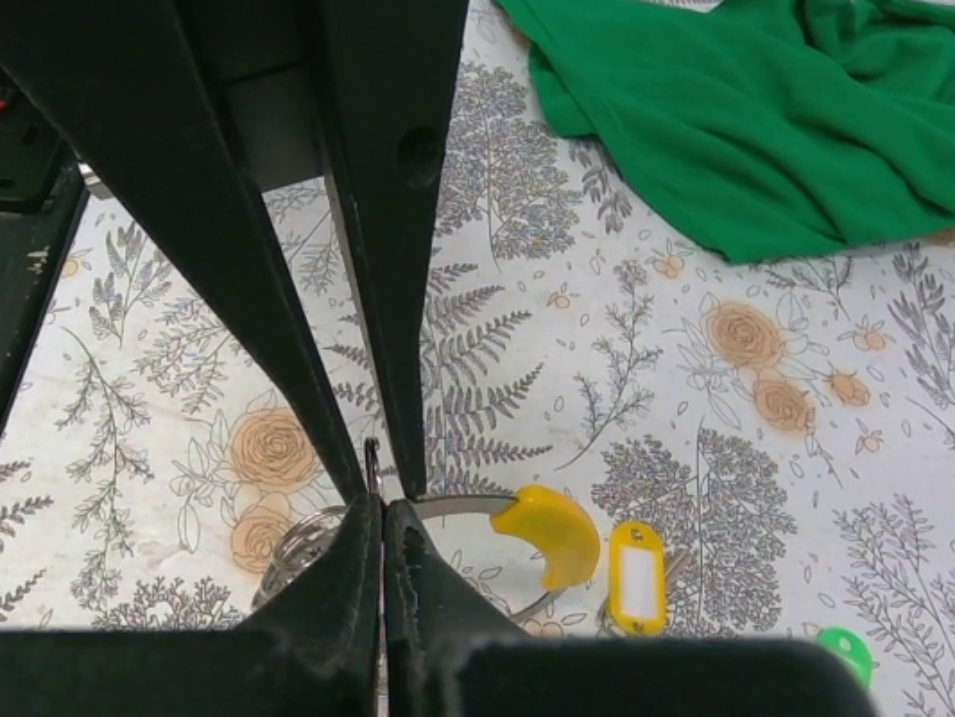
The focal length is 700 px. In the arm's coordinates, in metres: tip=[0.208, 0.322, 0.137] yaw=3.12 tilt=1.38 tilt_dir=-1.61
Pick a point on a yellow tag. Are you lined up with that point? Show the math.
Yellow tag: at (638, 608)
Where the gripper would land if it went straight down: (355, 644)
Error right in the picture ≈ 0.110 m
Error up in the picture ≈ 0.015 m
Picture right, in the arm's axes = (cos(yaw), sin(yaw)) = (cos(3.12), sin(3.12)) = (-1.000, 0.022)
Picture up, in the arm's axes = (-sin(yaw), cos(yaw)) = (-0.022, -1.000)
Move = error right × picture right + error up × picture up = 0.110 × (-1.000, 0.022) + 0.015 × (-0.022, -1.000) = (-0.110, -0.013) m
Goal = tip + move = (0.208, 0.322) + (-0.110, -0.013) = (0.098, 0.309) m
Length of the move = √((-0.110)² + (-0.013)²) = 0.111 m
Lined up (within 0.02 m)? 0.111 ≥ 0.02, so no
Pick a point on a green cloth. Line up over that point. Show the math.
Green cloth: at (778, 120)
Where the gripper would land if it went straight down: (355, 644)
Error right in the picture ≈ 0.213 m
Error up in the picture ≈ 0.263 m
Picture right, in the arm's axes = (cos(yaw), sin(yaw)) = (cos(3.12), sin(3.12)) = (-1.000, 0.022)
Picture up, in the arm's axes = (-sin(yaw), cos(yaw)) = (-0.022, -1.000)
Move = error right × picture right + error up × picture up = 0.213 × (-1.000, 0.022) + 0.263 × (-0.022, -1.000) = (-0.219, -0.258) m
Goal = tip + move = (0.208, 0.322) + (-0.219, -0.258) = (-0.011, 0.064) m
Length of the move = √((-0.219)² + (-0.258)²) = 0.338 m
Lined up before moving (within 0.02 m)? 0.338 ≥ 0.02, so no
